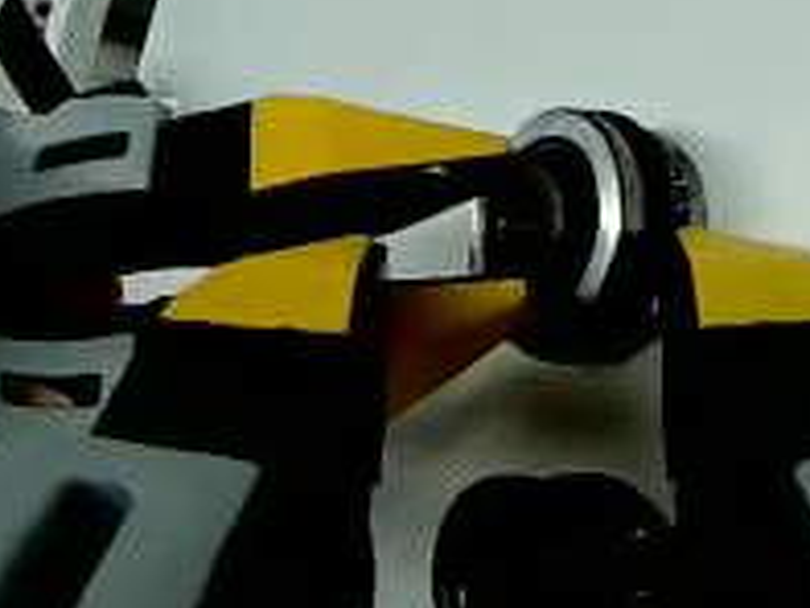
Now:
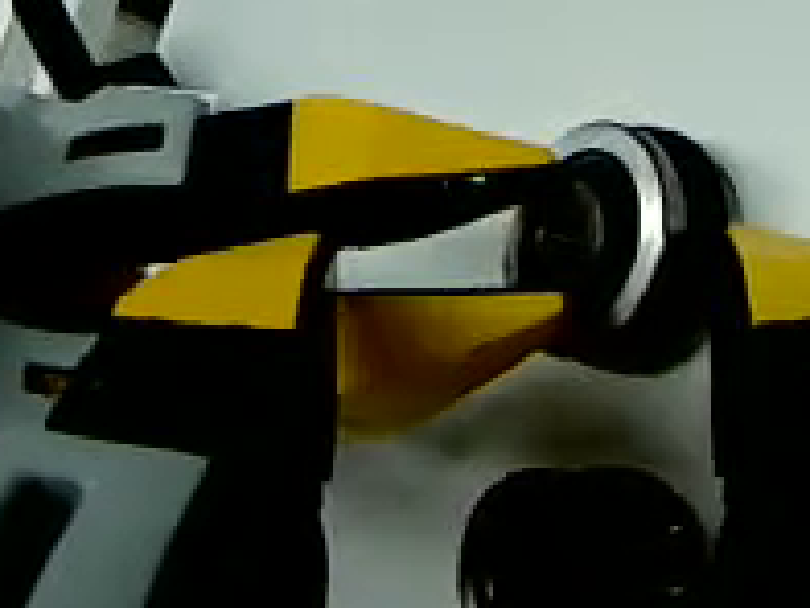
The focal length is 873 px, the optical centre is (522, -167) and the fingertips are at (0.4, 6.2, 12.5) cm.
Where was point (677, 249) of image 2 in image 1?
[631, 243]
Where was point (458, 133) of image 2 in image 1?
[417, 125]
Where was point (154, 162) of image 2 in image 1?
[120, 168]
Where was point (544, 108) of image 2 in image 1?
[506, 107]
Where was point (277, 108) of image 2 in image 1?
[237, 109]
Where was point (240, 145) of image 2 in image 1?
[202, 147]
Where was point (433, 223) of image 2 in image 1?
[401, 218]
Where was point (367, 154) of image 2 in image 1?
[327, 149]
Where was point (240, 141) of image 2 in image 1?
[202, 143]
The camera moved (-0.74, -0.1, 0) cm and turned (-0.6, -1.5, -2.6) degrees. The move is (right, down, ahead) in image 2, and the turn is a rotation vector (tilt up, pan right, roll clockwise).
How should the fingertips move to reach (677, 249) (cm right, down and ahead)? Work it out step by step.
Same point in image 1: (631, 243)
Lens distortion: too large to triangulate
Estimated depth ≈ 11.9 cm
Right of the camera ≈ 2.3 cm
Down from the camera ≈ 6.3 cm
Offset = (right, down, depth) − fingertips = (2.3, 6.3, 11.9) − (0.4, 6.2, 12.5) = (1.9, 0.1, -0.6) cm
Between the fingers? yes
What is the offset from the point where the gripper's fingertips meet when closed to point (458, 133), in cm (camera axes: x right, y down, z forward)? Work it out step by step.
Same point in image 1: (417, 125)
Lens distortion: too large to triangulate
Estimated depth ≈ 14.8 cm
Right of the camera ≈ -1.1 cm
Down from the camera ≈ 5.3 cm
Offset = (right, down, depth) − fingertips = (-1.1, 5.3, 14.8) − (0.4, 6.2, 12.5) = (-1.5, -0.9, 2.3) cm
Between the fingers? no
